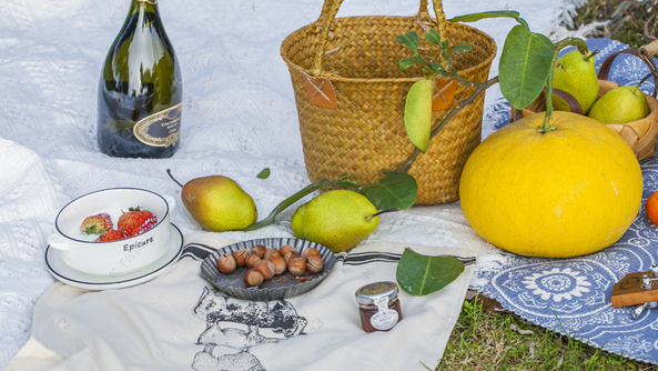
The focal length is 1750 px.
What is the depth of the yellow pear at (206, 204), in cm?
182.3
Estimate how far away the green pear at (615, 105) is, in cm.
194.4
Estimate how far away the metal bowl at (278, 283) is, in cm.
173.9
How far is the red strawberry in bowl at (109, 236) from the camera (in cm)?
173.7
